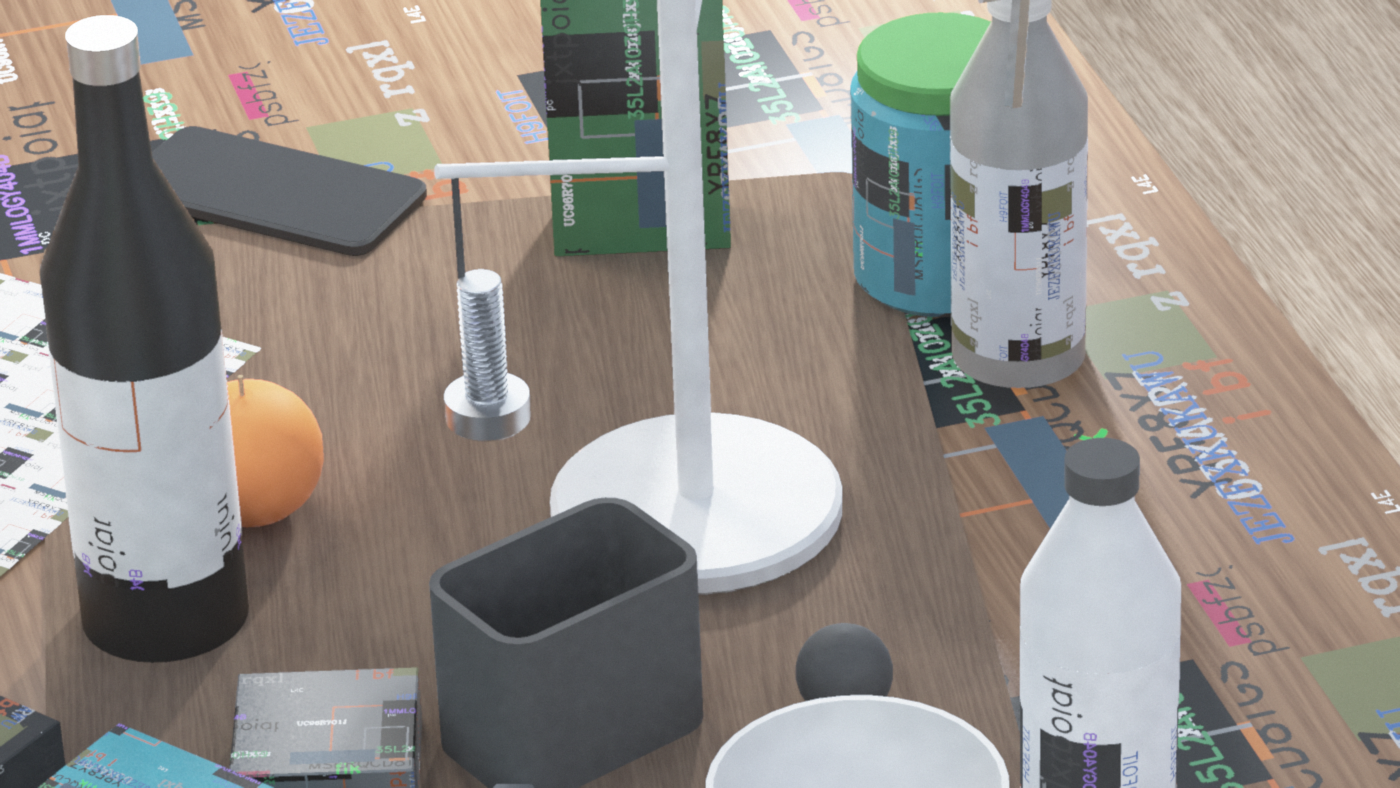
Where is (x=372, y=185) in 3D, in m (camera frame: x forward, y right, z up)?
(2.619, -0.168, 0.107)

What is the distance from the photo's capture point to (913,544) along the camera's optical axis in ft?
7.70

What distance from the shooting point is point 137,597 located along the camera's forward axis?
2.27 metres

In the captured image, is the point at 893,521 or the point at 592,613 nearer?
the point at 592,613

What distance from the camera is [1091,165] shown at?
2632 millimetres

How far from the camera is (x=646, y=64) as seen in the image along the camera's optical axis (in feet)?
8.24

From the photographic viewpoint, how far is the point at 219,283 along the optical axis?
8.395 feet

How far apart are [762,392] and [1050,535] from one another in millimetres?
423

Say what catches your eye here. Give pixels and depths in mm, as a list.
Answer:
- ball (843,663): 2208 mm
- bottle (1019,210): 2403 mm

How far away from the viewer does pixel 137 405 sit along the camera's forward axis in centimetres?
221.3

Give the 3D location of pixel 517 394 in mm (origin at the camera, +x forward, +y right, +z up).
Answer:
(2281, -82, 0)

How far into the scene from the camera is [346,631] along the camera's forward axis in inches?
90.69

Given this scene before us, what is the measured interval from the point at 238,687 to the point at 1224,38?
2.12 metres

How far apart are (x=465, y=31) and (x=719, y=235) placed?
0.28m

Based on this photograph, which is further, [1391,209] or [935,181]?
[1391,209]

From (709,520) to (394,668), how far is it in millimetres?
189

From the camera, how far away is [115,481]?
223.6 centimetres

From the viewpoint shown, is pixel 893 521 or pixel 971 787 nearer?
pixel 971 787
